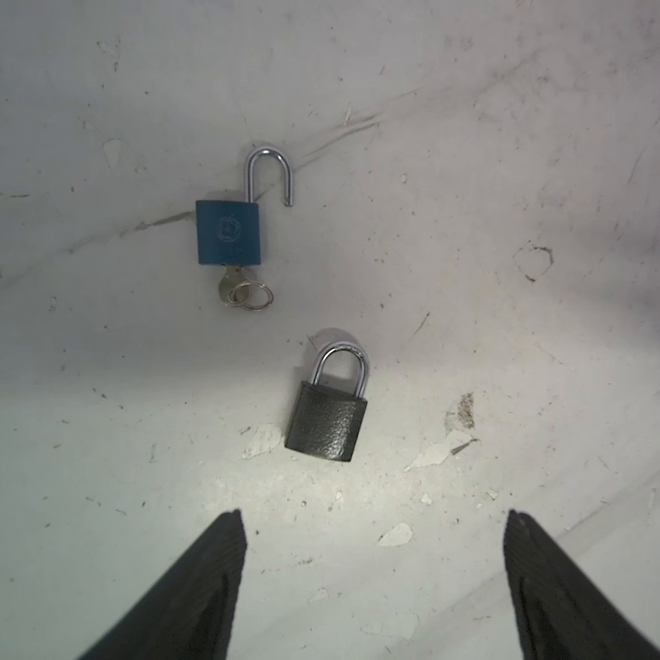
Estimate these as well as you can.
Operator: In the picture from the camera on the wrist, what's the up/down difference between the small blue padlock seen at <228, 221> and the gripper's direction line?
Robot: Up by 55 mm
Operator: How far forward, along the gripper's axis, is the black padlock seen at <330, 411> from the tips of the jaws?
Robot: 73 mm
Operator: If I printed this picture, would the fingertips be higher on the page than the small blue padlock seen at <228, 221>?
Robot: No
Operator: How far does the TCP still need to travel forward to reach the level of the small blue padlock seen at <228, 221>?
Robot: 94 mm
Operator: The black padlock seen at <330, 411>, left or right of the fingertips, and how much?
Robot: Left by 20 mm
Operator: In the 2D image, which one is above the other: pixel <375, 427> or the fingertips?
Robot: Pixel <375, 427>
